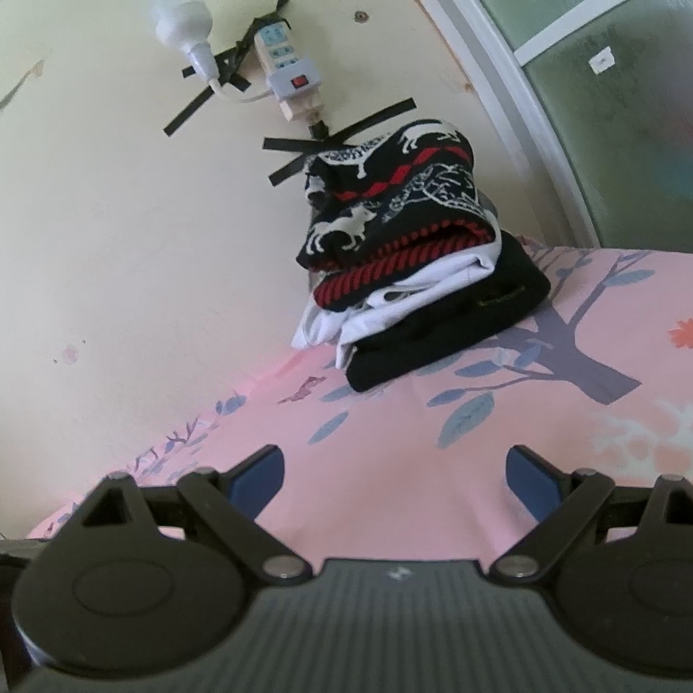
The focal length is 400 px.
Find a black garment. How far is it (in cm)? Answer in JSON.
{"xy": [483, 309], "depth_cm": 30.0}
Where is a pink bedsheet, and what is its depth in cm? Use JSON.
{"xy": [658, 362], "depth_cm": 17.3}
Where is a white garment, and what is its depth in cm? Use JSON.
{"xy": [442, 277], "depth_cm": 29.7}
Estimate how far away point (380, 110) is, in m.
0.474
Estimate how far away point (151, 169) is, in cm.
42.1
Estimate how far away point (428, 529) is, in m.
0.160
